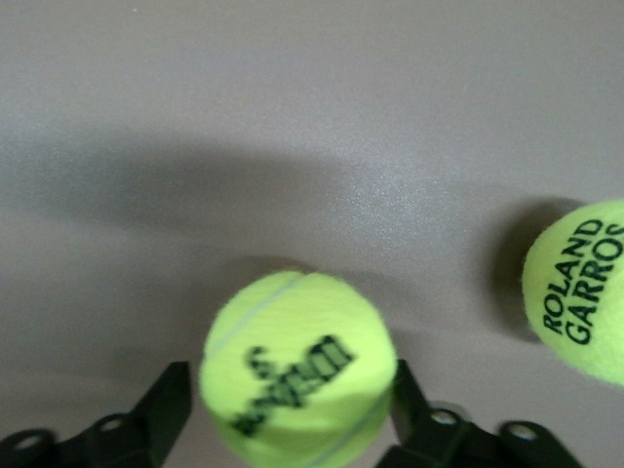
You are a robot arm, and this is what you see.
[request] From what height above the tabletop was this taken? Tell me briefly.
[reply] It's 16.3 cm up.
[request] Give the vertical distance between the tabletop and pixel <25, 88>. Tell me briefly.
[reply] It's 0.0 cm up.
